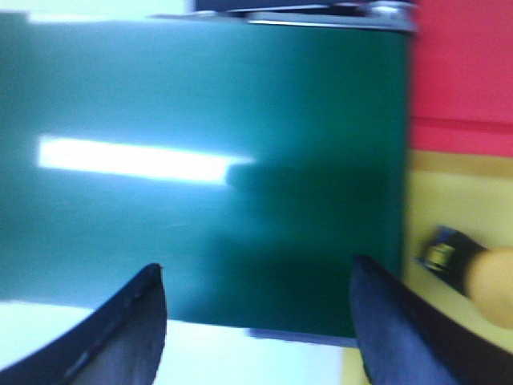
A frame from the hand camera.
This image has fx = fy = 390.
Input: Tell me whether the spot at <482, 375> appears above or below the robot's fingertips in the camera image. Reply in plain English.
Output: The spot at <482, 375> appears below the robot's fingertips in the camera image.
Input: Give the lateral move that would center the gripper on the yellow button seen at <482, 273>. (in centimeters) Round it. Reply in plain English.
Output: For the fingers to line up with the yellow button seen at <482, 273>, the hand should shift 10 cm to the right.
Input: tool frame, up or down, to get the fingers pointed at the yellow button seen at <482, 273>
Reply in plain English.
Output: In the gripper's frame, pointing straight at the yellow button seen at <482, 273> requires the gripper to move down.
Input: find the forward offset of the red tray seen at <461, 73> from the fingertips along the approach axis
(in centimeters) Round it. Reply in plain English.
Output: The red tray seen at <461, 73> lies ahead of the gripper tips, along the gripper axis, by 17 cm.
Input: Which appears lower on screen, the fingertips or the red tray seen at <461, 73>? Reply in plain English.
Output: The fingertips are lower in the picture.
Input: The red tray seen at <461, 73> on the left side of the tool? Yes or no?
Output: no
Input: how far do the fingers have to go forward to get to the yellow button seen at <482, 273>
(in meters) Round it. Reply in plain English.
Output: The gripper's remaining advance to be level with the yellow button seen at <482, 273> is 0.06 m.
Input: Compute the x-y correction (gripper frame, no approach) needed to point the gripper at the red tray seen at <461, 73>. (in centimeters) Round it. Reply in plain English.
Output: Aligning the claw with the red tray seen at <461, 73> in the gripper frame takes 13 cm to the right and 5 cm up.
